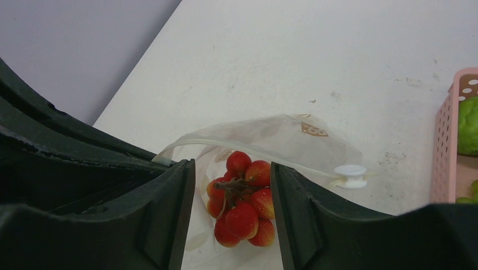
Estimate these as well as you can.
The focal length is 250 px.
Please report the distance between the fingertips and the basket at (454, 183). Roughly is fine. Answer: 0.24 m.
